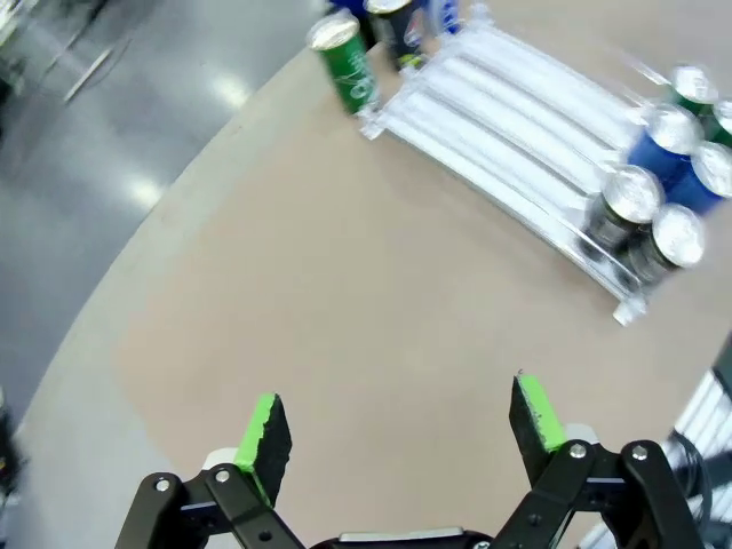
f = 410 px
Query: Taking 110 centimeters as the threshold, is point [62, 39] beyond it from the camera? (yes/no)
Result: Yes.
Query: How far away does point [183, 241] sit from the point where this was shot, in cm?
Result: 159.3 centimeters.
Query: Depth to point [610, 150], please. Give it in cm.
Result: 41.0 centimeters.
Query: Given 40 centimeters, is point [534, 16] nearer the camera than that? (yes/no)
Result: No.
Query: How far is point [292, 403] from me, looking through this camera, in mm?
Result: 434 millimeters.
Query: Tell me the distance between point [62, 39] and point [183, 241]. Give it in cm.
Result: 204.2 centimeters.
